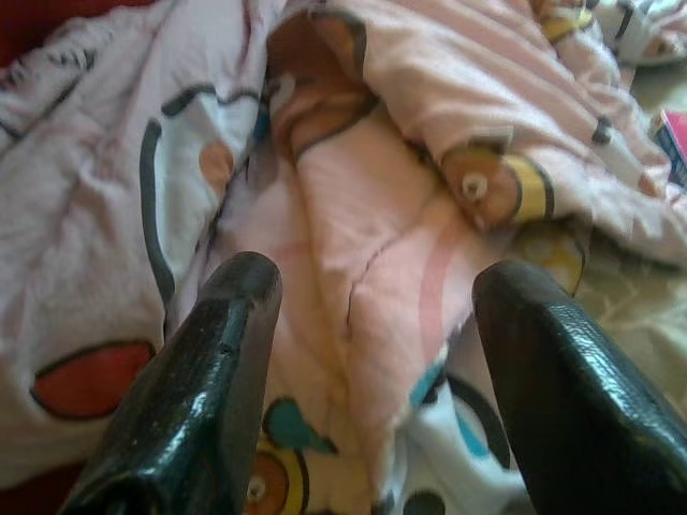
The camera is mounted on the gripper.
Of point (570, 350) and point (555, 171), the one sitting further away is point (555, 171).
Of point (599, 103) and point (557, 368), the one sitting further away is point (599, 103).
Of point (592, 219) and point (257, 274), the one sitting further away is point (592, 219).
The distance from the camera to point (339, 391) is 22.6 centimetres.
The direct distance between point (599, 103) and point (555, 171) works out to 12.8 centimetres.
